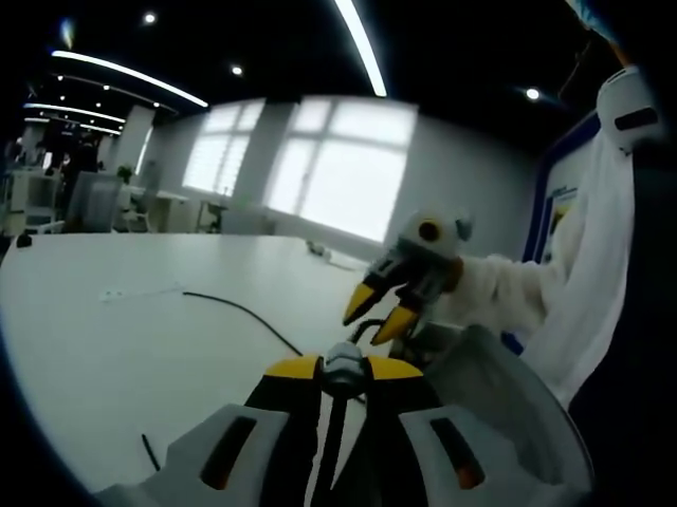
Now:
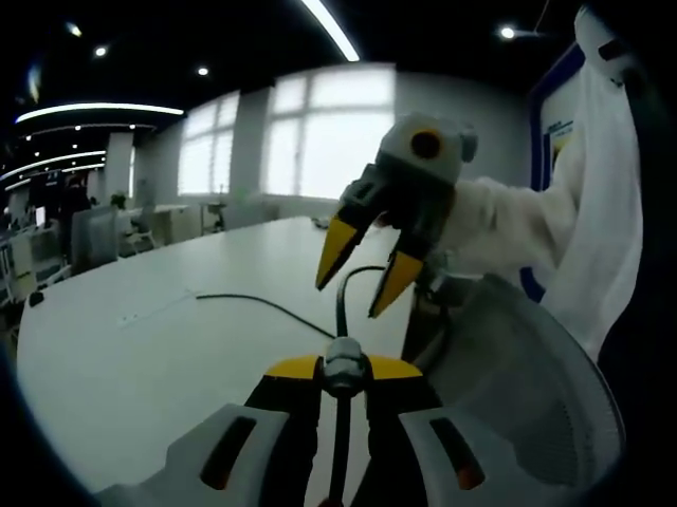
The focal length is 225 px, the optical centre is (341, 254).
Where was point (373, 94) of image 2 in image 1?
[392, 133]
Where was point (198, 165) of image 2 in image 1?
[209, 162]
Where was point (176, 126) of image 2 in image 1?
[197, 117]
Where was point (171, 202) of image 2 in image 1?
[174, 191]
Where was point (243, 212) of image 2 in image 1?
[242, 220]
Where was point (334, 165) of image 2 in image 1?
[339, 194]
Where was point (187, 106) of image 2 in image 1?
[212, 100]
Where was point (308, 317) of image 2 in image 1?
[289, 336]
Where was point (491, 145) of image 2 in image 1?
[494, 201]
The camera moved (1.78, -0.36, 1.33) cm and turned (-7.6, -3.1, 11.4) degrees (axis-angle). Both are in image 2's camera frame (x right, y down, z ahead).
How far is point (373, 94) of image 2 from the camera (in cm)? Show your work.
Match in image 1: (392, 133)
Lens distortion: too large to triangulate
Estimated depth ≈ 202.7 cm
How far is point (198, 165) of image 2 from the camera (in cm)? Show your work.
Match in image 1: (209, 162)
Lens distortion: too large to triangulate
Estimated depth ≈ 296.6 cm
